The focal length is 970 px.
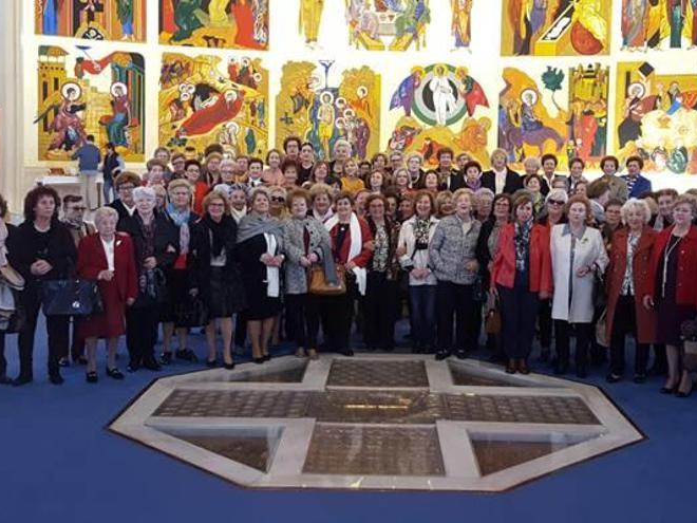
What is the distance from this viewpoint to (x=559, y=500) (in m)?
6.11

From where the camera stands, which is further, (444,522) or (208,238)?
(208,238)

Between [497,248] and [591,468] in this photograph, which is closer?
[591,468]

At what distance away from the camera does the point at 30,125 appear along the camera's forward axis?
749 inches

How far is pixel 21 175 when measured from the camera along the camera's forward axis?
19.0 metres

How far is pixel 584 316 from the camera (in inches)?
381

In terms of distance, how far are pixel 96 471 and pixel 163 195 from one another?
4570 mm

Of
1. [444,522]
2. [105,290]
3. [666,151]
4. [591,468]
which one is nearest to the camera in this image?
[444,522]

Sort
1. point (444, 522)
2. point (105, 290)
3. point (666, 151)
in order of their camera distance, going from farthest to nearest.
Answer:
1. point (666, 151)
2. point (105, 290)
3. point (444, 522)

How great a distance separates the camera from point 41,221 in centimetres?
912

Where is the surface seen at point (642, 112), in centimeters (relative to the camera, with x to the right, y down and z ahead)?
(600, -304, 1952)

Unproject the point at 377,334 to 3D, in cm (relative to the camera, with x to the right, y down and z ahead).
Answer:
(33, 84, 1113)

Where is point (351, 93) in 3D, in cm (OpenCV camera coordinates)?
(6, -363, 2092)

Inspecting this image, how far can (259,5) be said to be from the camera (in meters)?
20.5

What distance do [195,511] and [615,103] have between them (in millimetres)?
16130

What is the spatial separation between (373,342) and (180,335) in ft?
7.19

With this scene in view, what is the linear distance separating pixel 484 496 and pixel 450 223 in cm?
452

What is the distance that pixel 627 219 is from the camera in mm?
9552

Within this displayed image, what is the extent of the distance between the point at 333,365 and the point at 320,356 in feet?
1.25

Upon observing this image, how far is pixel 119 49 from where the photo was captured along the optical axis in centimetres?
1953

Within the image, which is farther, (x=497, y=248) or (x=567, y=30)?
(x=567, y=30)

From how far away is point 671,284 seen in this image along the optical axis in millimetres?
9094

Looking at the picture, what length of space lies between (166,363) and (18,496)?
3993 mm
